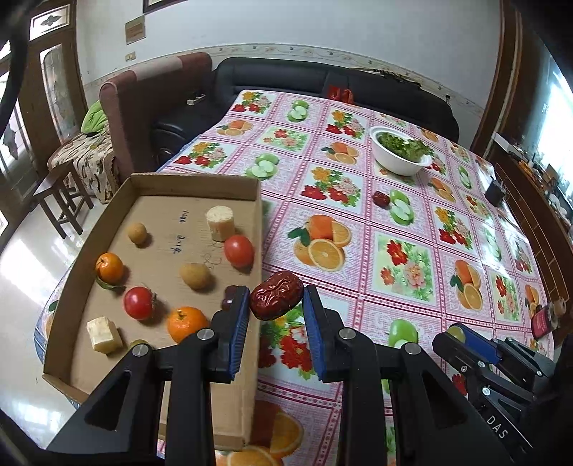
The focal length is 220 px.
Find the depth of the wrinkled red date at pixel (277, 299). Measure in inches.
Close to 4.4 inches.
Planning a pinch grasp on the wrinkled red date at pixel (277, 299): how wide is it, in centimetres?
Just about 2.1 centimetres.
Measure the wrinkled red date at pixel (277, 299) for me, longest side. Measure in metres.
About 0.031 metres, I think.
